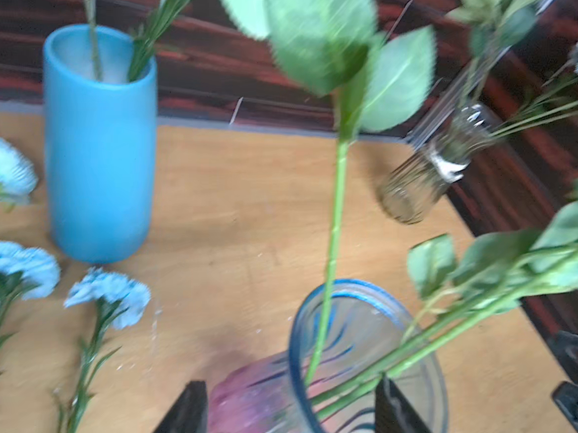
[request] Tell me the sideways offset of the blue vase at pixel (98, 116) relative to the end effector. Report lengths in cm. Reply in plain English.
[reply] Best guess: 13.3 centimeters to the left.
[request] What's the forward offset of the blue vase at pixel (98, 116) from the fingertips along the tool axis? Report lengths in cm. Reply in plain English.
[reply] Looks like 17.9 centimeters.
[request] How far is the blue vase at pixel (98, 116) from the tool's pointing line, up or down, in the wrist camera image? Report lengths in cm. Reply in plain English.
[reply] Roughly 3.4 centimeters up.
